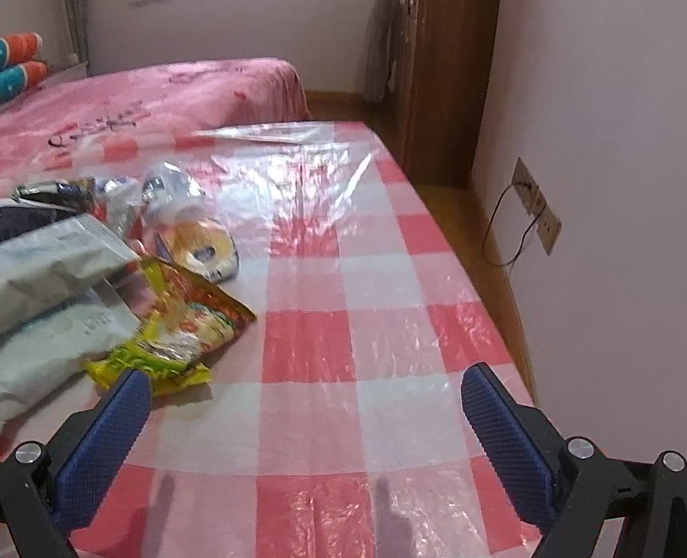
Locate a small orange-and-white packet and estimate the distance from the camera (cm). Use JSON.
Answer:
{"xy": [204, 243], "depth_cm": 28.3}

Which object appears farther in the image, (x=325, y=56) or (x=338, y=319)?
(x=325, y=56)

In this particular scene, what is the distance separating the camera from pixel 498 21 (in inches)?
43.51

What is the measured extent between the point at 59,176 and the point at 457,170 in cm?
148.1

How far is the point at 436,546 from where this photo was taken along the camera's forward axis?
14.8 centimetres

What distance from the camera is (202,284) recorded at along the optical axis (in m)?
0.229

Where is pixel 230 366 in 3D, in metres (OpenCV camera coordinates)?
(-0.068, 0.054, 0.222)

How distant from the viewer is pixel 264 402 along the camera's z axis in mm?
206

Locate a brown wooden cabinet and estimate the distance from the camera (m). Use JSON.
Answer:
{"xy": [449, 69], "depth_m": 1.274}

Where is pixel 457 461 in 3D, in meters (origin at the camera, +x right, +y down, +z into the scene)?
(0.062, 0.097, 0.182)

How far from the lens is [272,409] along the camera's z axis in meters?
0.203

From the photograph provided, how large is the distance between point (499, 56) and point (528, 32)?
267 millimetres

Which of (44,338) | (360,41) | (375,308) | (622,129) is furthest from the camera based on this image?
(360,41)

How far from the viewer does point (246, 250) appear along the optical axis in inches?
12.00

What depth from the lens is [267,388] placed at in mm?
213

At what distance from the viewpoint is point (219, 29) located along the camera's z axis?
2.113 metres

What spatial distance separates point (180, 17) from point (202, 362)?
9.196 ft

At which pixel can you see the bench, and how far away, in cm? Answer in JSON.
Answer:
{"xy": [356, 299], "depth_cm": 26.8}

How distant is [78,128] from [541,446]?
3.825 feet

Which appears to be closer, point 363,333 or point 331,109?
point 363,333
